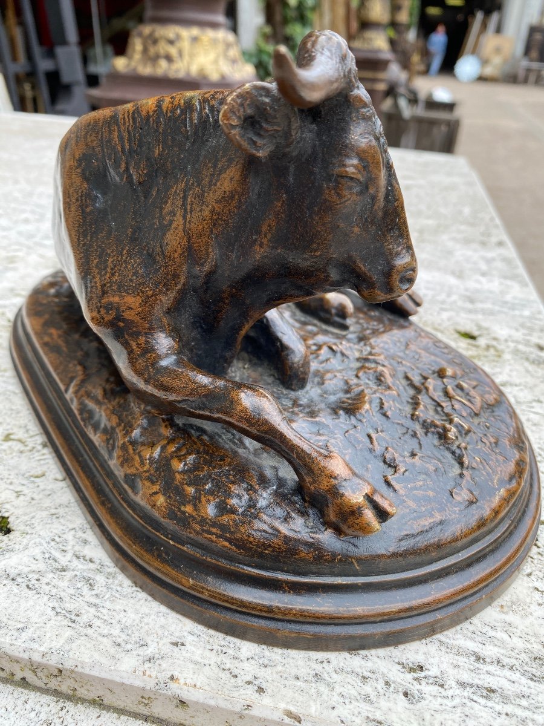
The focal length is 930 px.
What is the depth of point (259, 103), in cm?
27.2
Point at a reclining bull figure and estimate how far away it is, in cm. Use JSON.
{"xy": [235, 242], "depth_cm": 31.1}
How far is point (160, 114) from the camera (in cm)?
31.2
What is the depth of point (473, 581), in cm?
32.7
